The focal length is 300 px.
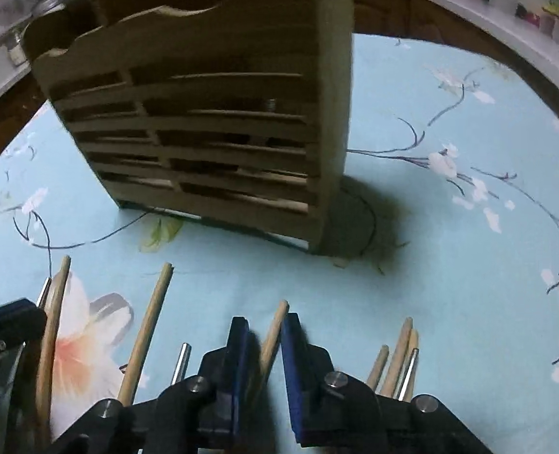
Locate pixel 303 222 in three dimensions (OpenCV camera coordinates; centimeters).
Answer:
(1.1, -0.2, 13.4)

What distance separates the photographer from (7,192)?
227 millimetres

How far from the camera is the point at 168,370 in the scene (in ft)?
0.374

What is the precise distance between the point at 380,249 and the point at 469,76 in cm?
29.5

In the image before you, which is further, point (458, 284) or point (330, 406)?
point (458, 284)

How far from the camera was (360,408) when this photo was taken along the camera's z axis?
63 mm

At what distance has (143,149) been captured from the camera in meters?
0.128

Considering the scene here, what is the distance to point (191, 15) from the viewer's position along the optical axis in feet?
0.226

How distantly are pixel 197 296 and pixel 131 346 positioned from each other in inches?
1.64

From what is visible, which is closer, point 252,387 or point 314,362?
point 314,362

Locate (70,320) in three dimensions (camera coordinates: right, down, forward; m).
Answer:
(-0.117, 0.051, 0.132)

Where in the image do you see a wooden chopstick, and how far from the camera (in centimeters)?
(272, 343), 12.0 centimeters

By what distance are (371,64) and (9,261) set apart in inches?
15.59

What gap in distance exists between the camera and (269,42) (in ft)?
0.237

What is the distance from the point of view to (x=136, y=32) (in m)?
0.076

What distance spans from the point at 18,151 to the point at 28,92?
90.8 cm

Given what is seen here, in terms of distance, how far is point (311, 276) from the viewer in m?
0.138

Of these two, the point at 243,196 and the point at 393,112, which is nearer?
the point at 243,196
